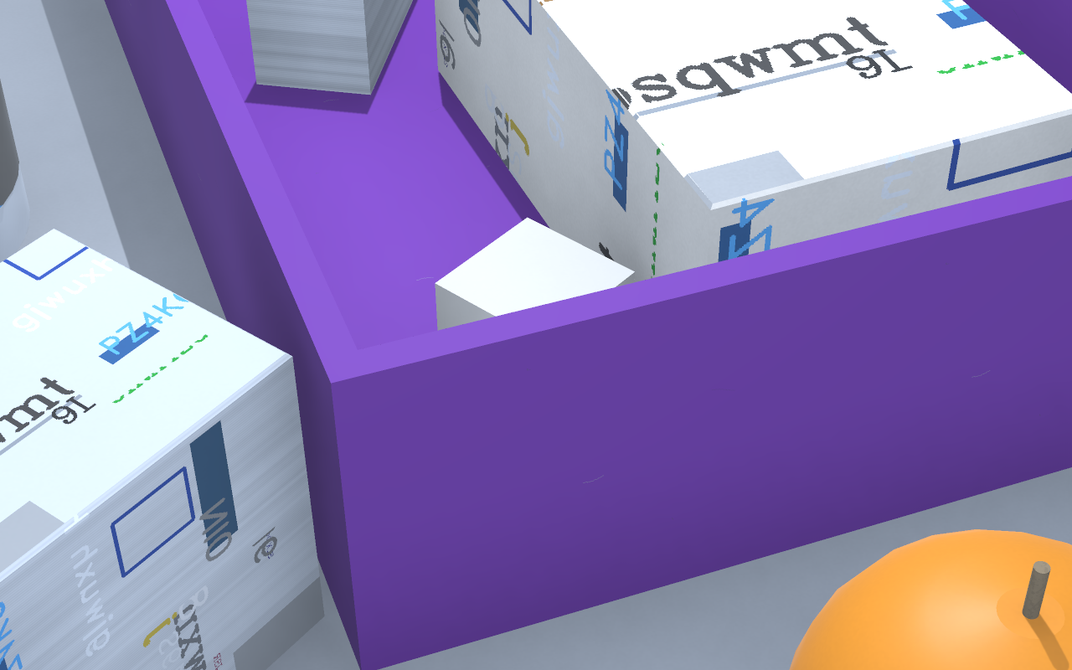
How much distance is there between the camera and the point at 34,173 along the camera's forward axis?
18.87 inches

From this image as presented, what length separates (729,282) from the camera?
32.4 centimetres

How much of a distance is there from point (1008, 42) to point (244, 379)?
0.191m

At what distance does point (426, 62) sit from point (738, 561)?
0.198 meters

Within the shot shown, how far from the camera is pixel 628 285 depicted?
32.4 centimetres

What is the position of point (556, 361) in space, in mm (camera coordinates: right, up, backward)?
(4, -5, -320)

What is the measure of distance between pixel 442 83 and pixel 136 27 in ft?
0.274

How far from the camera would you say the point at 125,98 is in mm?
506

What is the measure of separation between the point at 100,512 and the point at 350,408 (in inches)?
1.75

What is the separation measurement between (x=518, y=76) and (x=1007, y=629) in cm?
21.3

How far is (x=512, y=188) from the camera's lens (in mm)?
468

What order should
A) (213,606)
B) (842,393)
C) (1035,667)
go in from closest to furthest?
(1035,667)
(213,606)
(842,393)

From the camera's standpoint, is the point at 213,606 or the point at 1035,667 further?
the point at 213,606

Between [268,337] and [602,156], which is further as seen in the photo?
[602,156]

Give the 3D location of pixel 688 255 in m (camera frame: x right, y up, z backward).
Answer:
(0.031, 0.016, -0.376)

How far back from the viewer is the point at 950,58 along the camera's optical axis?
398 mm

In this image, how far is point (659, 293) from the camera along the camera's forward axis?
322 millimetres

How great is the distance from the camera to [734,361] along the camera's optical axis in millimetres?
336

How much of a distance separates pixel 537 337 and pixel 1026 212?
0.096 m

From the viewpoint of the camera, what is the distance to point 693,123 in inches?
14.97

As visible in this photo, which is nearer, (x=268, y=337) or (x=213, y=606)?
(x=213, y=606)

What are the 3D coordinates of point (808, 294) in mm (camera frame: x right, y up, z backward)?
(49, 7, -332)

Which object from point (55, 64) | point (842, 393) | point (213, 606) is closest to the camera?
point (213, 606)
